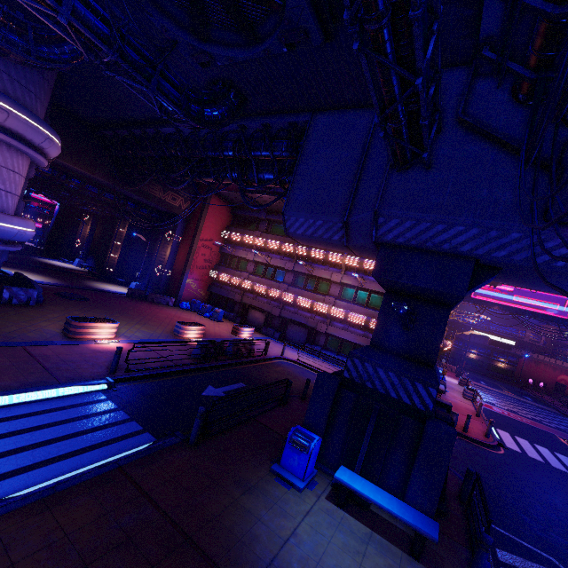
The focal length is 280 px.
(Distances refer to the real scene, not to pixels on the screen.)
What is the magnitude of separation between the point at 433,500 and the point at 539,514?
6.84 meters

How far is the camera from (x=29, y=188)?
29.6m

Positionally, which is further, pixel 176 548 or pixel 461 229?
pixel 461 229

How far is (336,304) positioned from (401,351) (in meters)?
16.3

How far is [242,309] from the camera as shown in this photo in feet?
101

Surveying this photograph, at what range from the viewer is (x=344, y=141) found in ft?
37.0

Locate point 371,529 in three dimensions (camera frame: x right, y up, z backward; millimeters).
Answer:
(2138, -6001, -6945)

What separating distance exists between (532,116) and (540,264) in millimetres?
3511

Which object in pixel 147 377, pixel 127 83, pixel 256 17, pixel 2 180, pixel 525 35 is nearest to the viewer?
pixel 525 35

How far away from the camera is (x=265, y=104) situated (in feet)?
41.6

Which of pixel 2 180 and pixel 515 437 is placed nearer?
pixel 2 180

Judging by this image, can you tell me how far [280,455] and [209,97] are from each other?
43.1 feet

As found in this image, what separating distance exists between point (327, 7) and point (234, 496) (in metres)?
12.2

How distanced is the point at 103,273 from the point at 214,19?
3437cm

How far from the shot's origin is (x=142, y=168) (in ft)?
69.5

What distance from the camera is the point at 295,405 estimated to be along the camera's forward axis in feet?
43.3

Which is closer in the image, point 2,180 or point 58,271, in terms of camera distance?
point 2,180

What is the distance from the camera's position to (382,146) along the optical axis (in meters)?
9.56

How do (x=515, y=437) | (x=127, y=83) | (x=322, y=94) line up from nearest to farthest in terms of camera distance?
(x=127, y=83)
(x=322, y=94)
(x=515, y=437)

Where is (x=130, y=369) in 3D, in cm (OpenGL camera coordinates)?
(-636, -356, -1180)

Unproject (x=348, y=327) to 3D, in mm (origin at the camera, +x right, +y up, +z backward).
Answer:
(5625, -3763, -24828)

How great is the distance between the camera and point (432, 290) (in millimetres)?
8523

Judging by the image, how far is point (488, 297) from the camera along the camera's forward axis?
40125mm
